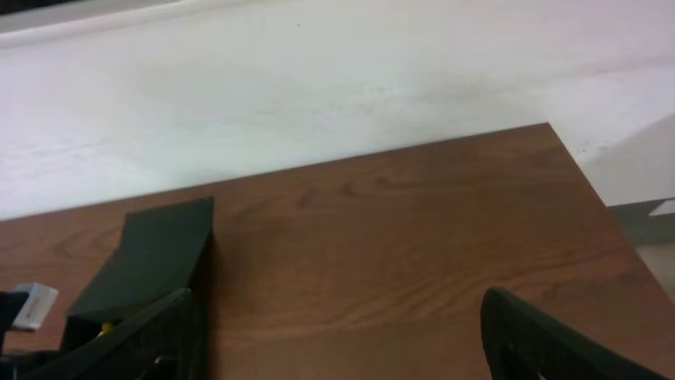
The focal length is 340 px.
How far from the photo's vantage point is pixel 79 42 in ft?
1.703

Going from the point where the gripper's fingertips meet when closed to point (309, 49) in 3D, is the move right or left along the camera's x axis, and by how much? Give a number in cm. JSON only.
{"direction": "left", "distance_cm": 4.0}

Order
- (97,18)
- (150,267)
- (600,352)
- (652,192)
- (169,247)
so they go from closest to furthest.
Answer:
(600,352), (97,18), (150,267), (169,247), (652,192)

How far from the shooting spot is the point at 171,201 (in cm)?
76.4

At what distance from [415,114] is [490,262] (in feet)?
1.025

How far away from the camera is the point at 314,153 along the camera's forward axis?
0.750 meters

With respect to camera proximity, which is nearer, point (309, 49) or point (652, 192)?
point (309, 49)

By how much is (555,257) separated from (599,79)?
14.48 inches

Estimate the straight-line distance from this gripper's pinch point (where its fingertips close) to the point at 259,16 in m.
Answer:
0.522

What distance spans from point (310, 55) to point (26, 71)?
0.457m

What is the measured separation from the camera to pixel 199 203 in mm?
743

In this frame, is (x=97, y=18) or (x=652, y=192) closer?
(x=97, y=18)

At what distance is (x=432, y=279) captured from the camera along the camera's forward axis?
1.914ft

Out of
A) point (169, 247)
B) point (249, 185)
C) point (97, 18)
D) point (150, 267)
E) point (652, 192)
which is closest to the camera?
point (97, 18)

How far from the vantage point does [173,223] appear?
722 millimetres

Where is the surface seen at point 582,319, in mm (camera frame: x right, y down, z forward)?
(379, 200, 517)

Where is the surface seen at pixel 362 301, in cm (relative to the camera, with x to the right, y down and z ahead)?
(4.7, 19.2, 57.9)

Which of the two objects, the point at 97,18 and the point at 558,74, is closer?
the point at 97,18

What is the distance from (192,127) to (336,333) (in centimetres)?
46.4

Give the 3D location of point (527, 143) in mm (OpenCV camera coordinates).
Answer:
(408, -95, 717)

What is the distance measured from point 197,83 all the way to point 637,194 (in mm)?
1241

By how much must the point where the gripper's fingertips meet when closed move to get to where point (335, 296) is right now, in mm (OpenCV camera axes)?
(3, 151, 495)

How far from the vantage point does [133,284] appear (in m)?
0.583

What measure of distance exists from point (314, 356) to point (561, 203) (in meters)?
0.519

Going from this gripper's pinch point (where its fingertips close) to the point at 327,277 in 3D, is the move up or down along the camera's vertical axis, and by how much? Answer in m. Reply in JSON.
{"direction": "down", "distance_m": 0.124}

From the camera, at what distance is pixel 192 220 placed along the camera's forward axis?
71.9 cm

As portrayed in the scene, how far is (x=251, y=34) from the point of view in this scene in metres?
0.531
